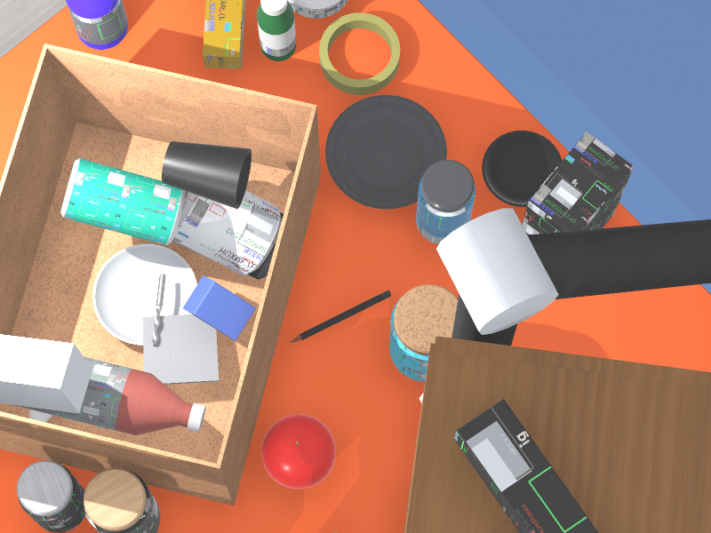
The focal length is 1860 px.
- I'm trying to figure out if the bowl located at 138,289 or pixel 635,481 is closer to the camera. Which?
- pixel 635,481
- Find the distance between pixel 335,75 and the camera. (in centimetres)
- about 219 cm
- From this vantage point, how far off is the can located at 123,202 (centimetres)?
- about 197 cm
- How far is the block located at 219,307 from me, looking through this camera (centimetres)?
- about 206 cm
